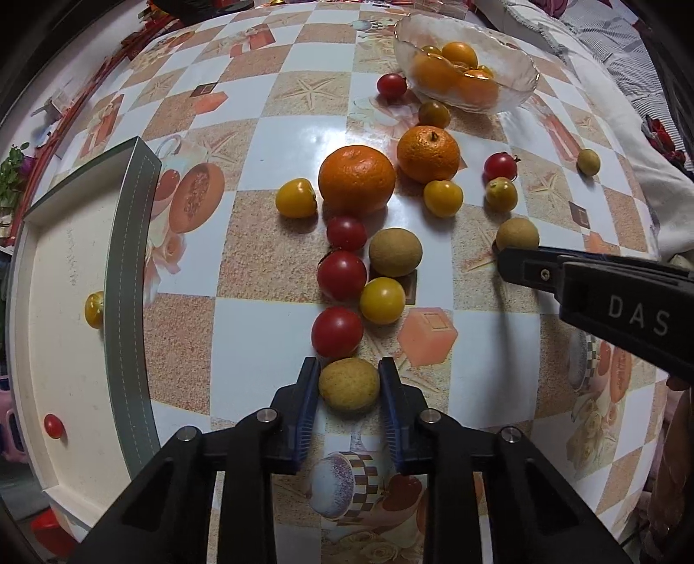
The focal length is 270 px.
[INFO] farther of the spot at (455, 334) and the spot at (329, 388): The spot at (455, 334)
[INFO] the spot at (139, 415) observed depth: 10.7 cm
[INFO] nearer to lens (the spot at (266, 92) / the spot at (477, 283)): The spot at (477, 283)
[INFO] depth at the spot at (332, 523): 11.1 cm
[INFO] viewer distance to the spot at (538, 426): 12.2 cm
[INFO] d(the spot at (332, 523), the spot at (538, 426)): 13.6 cm
